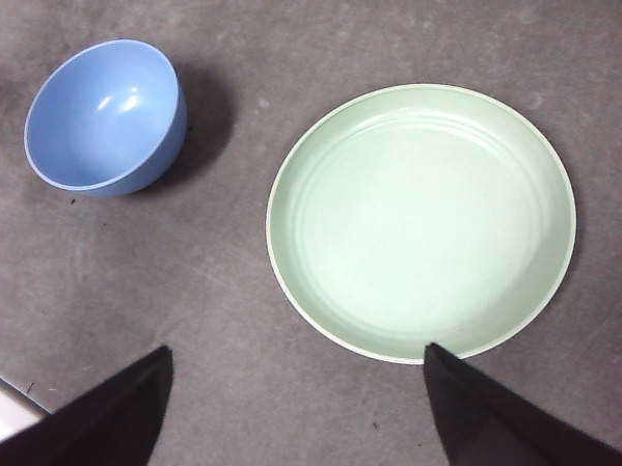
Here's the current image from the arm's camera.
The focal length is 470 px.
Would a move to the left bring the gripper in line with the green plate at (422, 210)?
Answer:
No
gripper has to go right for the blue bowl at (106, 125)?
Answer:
No
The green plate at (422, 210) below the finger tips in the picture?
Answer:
No
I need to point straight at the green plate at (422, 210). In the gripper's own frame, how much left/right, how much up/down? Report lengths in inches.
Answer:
Right: 3.5 in, then down: 1.0 in
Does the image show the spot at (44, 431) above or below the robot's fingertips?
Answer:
Below
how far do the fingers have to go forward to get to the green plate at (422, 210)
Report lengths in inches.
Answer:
8.6 in
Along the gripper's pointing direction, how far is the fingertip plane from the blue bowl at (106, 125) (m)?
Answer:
0.328 m
